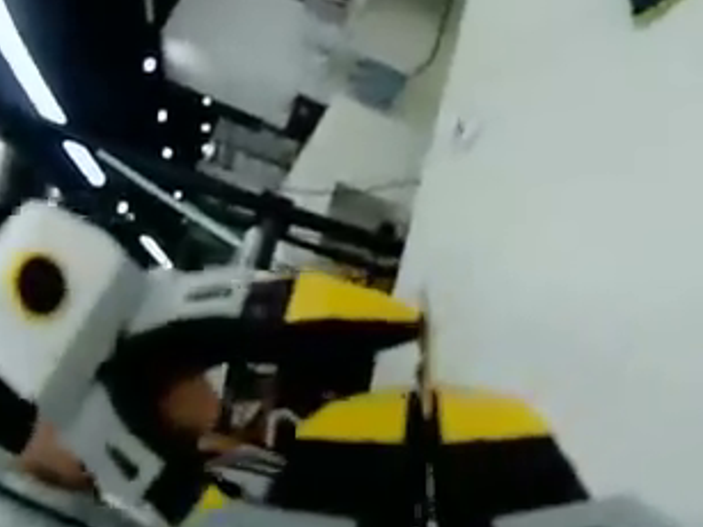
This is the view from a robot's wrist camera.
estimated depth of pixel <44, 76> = 95 in.
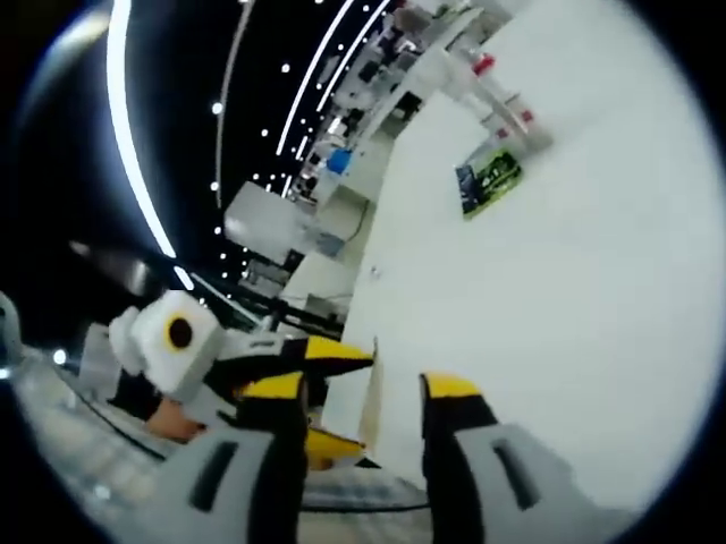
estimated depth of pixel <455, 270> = 12 in.
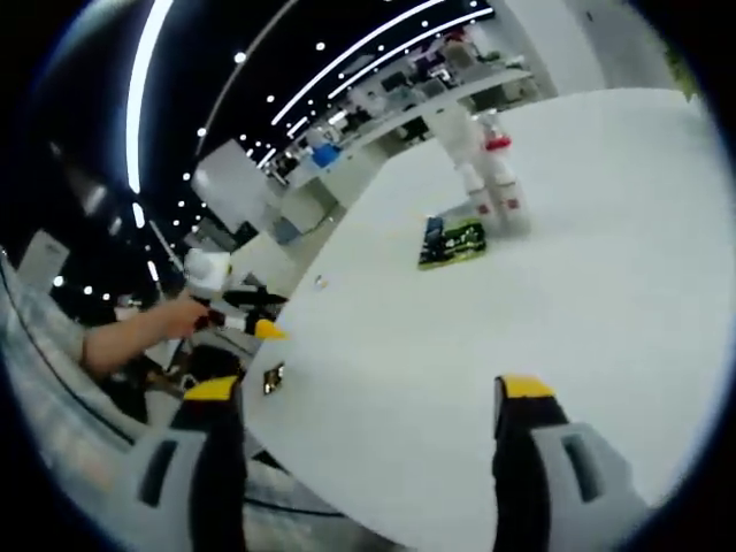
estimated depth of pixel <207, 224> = 170 in.
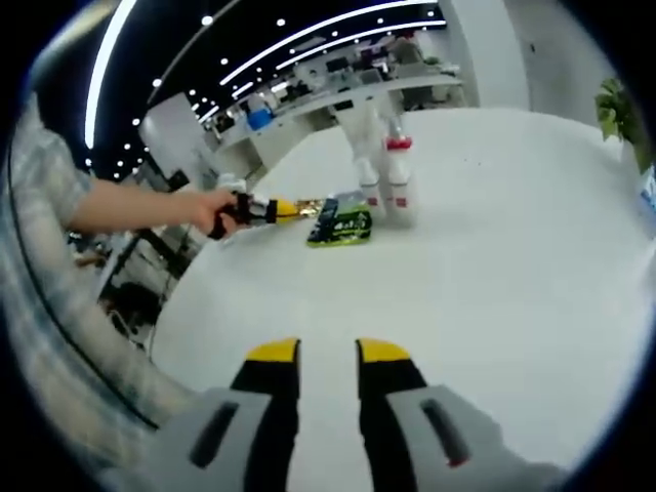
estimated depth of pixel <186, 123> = 124 in.
